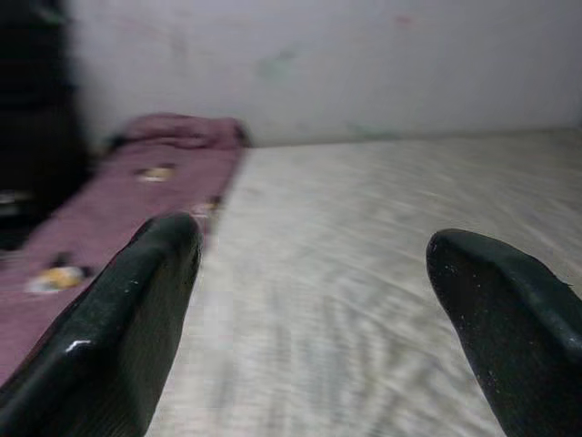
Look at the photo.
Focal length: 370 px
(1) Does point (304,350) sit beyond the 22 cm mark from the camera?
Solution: Yep.
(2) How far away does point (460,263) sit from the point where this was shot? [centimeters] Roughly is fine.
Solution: 9 cm.
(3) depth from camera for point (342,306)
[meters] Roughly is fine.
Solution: 0.61 m.
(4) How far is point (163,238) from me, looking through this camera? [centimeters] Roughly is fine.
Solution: 8 cm.
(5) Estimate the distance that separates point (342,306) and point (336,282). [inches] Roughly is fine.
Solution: 2 in.
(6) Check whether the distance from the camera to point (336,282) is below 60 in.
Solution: Yep.
